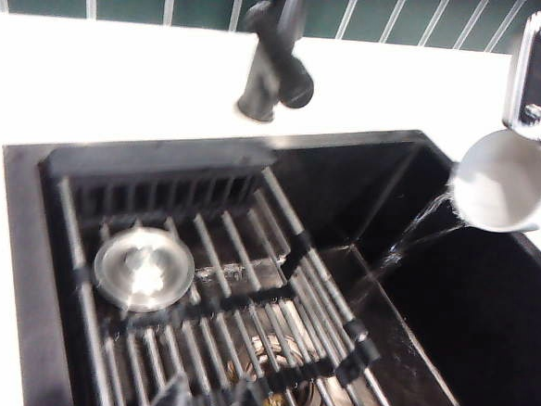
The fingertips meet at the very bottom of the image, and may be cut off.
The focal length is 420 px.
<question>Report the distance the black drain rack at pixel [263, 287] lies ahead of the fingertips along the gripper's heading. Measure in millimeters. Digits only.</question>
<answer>268</answer>
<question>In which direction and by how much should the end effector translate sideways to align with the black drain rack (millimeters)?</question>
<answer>right by 16</answer>
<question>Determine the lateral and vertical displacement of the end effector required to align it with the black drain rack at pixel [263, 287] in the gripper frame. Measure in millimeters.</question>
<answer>right by 16, down by 177</answer>
